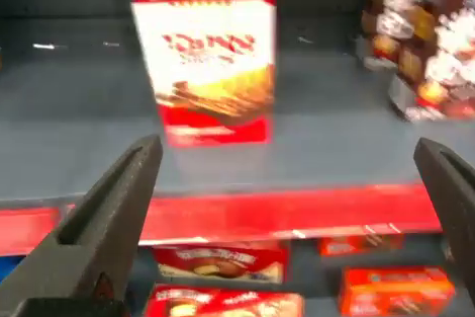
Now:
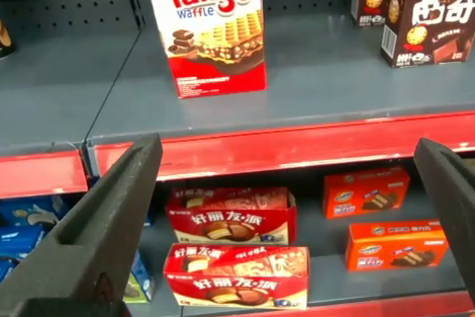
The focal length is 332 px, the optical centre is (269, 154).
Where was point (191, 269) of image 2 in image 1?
[174, 315]
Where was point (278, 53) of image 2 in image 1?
[281, 98]
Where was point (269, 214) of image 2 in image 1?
[260, 253]
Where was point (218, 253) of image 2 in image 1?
[205, 297]
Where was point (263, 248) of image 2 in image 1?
[252, 293]
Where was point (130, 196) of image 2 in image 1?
on the gripper
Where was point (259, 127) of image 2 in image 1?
[258, 189]
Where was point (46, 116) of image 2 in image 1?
[22, 160]
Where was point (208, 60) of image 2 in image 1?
[207, 111]
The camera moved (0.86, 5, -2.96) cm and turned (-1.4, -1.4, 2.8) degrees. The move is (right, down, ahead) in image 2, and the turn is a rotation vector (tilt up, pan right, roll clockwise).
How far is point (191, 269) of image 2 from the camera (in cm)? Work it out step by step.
Match in image 1: (174, 315)
Lens distortion: small
Corrected for the turn = (174, 315) rotated by (1.4, 1.4, -2.8) degrees = (191, 308)
Disparity in y = 308 - 269 = 39 px
Pixels from centre = 308 - 154 = 154 px
Depth = (focal length · move down - pixels from centre · move ahead) / disparity = (332 · 5 - 154 · (-2.96)) / 39 = (1660 - (-455.84)) / 39 = 2115.84 / 39 = 54.3 cm
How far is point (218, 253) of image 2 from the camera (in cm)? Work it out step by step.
Match in image 1: (205, 297)
Lens distortion: small
Corrected for the turn = (205, 297) rotated by (1.4, 1.4, -2.8) degrees = (221, 290)
Disparity in y = 290 - 253 = 37 px
Pixels from centre = 290 - 154 = 136 px
Depth = (focal length · move down - pixels from centre · move ahead) / disparity = (332 · 5 - 136 · (-2.96)) / 37 = (1660 - (-402.56)) / 37 = 2062.56 / 37 = 55.7 cm
